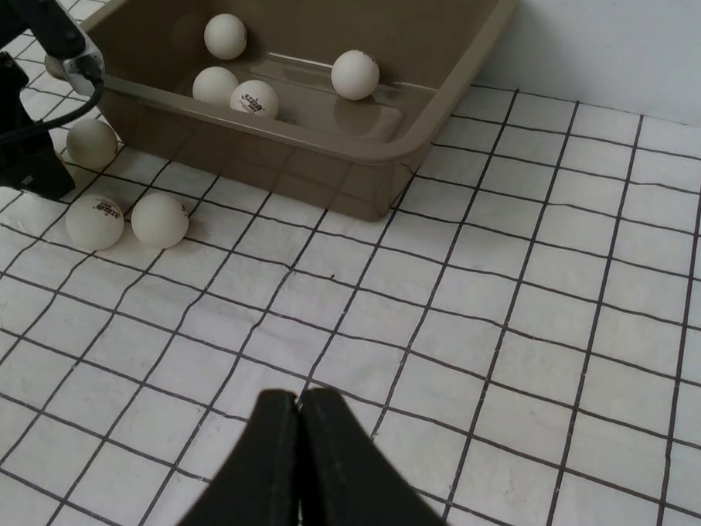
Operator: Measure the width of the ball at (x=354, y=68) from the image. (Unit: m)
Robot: ~0.04 m.
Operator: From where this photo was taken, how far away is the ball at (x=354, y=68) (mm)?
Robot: ~591 mm.
